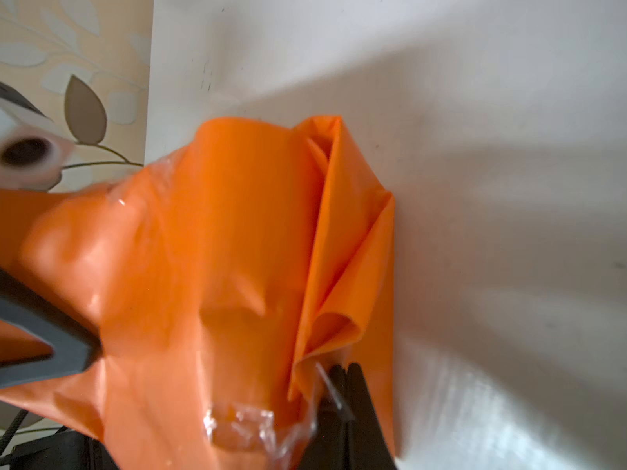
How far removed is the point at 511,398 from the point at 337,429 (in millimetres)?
71

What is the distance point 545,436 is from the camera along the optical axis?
82mm

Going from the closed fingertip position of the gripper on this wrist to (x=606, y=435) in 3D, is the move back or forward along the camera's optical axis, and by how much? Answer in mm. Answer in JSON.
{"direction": "back", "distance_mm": 25}

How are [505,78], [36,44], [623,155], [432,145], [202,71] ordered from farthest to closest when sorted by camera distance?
[36,44]
[202,71]
[432,145]
[505,78]
[623,155]

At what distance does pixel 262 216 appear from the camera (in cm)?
8.9

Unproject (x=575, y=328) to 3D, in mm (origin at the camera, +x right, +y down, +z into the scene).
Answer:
(84, 28, 74)

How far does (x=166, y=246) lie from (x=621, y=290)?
152 millimetres

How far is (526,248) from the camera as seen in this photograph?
0.08m

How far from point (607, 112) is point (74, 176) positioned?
29.04 inches

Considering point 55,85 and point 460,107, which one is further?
point 55,85

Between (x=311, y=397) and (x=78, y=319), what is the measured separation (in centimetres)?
11.5

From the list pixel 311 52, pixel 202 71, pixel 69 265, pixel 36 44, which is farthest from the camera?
pixel 36 44

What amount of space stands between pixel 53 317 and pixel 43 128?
0.409 ft

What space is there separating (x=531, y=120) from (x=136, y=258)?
159 mm

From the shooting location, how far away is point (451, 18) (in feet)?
0.33

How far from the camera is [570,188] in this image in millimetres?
73

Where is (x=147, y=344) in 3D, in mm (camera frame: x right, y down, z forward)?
(-63, 40, 113)

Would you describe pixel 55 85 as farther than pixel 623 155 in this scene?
Yes

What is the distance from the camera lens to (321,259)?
0.09 m

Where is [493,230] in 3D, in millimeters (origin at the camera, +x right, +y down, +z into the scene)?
(68, -2, 91)

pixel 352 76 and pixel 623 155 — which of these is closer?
pixel 623 155

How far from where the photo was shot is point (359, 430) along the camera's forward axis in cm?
6.4

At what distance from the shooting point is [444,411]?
4.26 inches

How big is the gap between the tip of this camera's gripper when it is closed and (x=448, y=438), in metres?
0.06

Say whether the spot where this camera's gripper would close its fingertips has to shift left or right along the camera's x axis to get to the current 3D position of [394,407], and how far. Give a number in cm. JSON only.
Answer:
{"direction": "right", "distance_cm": 2.9}

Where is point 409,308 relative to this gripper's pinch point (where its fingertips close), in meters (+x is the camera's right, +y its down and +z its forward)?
(0.034, -0.016, 0.026)

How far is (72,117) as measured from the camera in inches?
21.40
